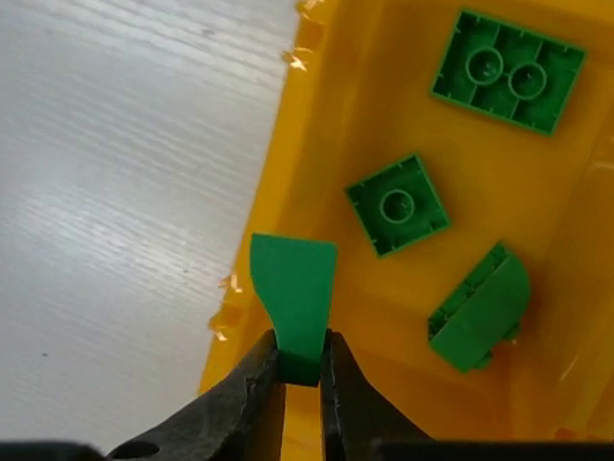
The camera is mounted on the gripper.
Operator: Checking: how far is the surface at (119, 161) from my camera right now (millimeters)?
Robot: 265 millimetres
Operator: What's the as-the-crow-flies distance from the surface at (243, 19) to the surface at (439, 84) (millimeters)?
Robot: 88 millimetres
Operator: More than 90 millimetres between the camera and the surface at (439, 84)?
Robot: yes
Operator: the surface at (183, 87) or the surface at (543, 319) nearer to camera
Robot: the surface at (543, 319)
